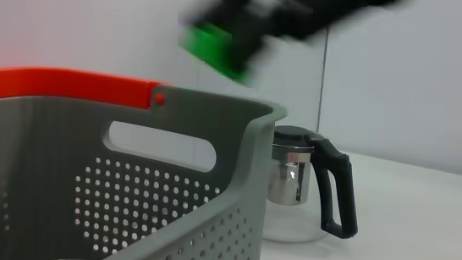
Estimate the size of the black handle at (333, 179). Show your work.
Actual span ≈ 10.9 cm
Opposite edges: (327, 139), (342, 238)
Apparent span = √((342 - 327)² + (238 - 139)²) = 100 px
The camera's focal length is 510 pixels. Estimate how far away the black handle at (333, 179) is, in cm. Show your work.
Distance = focal length × actual span / apparent span = 510 × 10.9 / 100 = 55.6 cm
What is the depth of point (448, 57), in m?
0.885
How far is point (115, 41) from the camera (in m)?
0.530
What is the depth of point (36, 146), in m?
0.449
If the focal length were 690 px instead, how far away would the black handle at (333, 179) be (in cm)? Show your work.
Distance = focal length × actual span / apparent span = 690 × 10.9 / 100 = 75.2 cm
